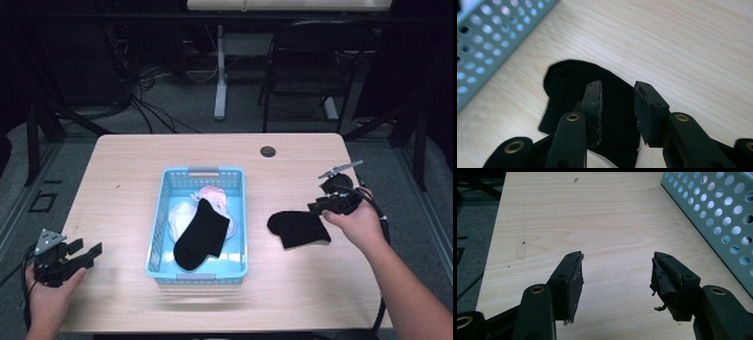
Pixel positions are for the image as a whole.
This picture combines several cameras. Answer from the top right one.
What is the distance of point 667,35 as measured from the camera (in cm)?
22.3

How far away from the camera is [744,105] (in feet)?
0.626

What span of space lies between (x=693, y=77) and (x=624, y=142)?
12.6 centimetres

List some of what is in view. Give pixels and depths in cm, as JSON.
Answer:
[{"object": "sock", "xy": [572, 84], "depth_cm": 20.4}]

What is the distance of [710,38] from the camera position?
0.219 meters

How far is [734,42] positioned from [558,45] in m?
0.254

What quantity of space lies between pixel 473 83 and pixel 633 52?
0.213 metres

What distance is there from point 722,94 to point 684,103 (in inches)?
2.03

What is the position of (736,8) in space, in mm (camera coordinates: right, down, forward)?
(202, -117, 233)

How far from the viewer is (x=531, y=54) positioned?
21.9 cm

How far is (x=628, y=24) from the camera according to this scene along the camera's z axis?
23.0 cm

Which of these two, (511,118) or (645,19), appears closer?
(511,118)

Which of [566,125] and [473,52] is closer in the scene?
[566,125]

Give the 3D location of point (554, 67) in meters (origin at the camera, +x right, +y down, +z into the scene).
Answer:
(-0.070, -0.024, 0.212)

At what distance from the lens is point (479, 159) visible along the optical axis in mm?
181

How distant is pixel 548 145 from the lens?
0.208 ft

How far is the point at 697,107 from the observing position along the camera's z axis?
0.629ft

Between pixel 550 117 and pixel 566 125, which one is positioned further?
pixel 550 117
